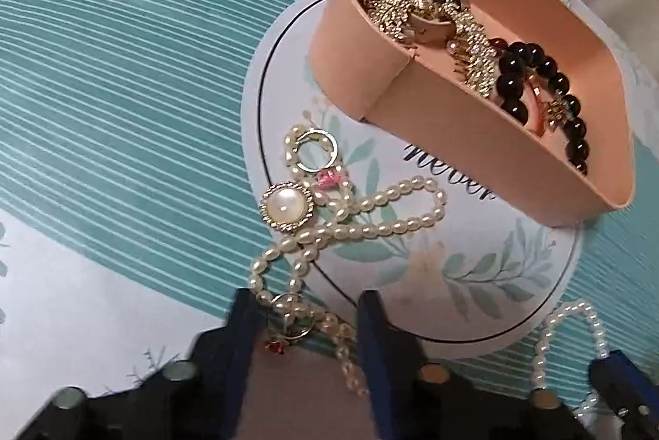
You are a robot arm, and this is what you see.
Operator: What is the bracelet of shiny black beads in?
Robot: A pink box
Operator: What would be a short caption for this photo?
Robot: Robot gripper over pearl jewellery
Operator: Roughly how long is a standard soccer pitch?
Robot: About 105 metres
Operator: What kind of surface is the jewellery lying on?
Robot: It is lying on a teal and white surface with thin stripes and a leafy floral print.
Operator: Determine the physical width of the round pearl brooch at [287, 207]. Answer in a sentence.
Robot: It's about 2.1cm across.
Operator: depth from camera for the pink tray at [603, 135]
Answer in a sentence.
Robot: The pink tray at [603, 135] sits about 16.7cm away.
